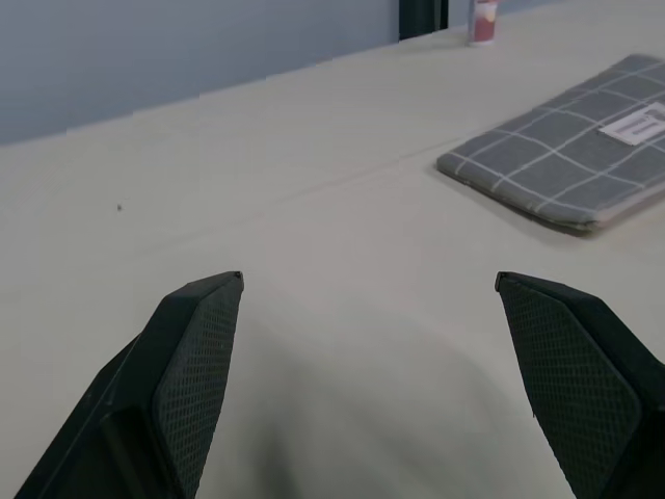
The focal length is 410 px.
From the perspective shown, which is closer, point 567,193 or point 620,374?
point 620,374

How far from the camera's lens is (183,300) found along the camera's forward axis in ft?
0.251

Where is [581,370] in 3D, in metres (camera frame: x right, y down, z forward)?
(0.042, 0.021, 0.069)

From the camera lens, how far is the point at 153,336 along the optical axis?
68 mm

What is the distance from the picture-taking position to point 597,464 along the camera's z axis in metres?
0.065

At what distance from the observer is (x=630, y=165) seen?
27.0 cm

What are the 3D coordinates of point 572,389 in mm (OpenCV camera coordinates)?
(42, 25, 71)

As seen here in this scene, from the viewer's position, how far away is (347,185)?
327 mm

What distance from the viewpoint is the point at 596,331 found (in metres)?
0.068

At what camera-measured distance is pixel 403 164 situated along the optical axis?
0.340 m

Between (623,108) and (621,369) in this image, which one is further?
(623,108)

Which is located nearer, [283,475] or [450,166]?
[283,475]

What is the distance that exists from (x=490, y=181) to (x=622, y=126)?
0.125 m

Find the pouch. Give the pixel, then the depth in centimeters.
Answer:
(573, 156), 29.0 centimeters

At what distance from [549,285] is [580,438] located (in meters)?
0.030

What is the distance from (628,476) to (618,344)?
0.064 ft

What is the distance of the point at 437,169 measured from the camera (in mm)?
322

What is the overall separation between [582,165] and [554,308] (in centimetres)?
25.0
